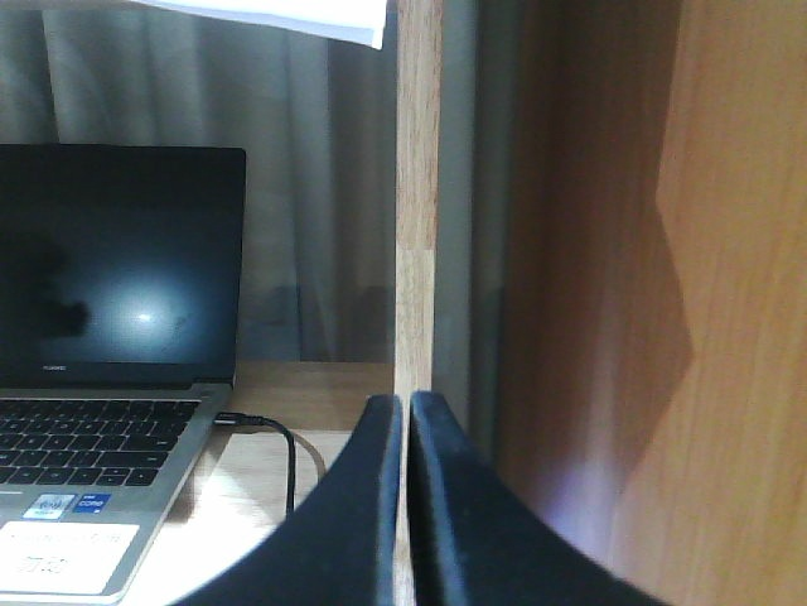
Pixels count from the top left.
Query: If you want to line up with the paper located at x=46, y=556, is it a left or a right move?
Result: left
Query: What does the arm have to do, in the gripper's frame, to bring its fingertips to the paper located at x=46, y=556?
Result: 200 mm to the left, 198 mm down, 172 mm forward
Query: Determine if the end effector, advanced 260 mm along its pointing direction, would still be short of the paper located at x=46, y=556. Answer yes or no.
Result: no
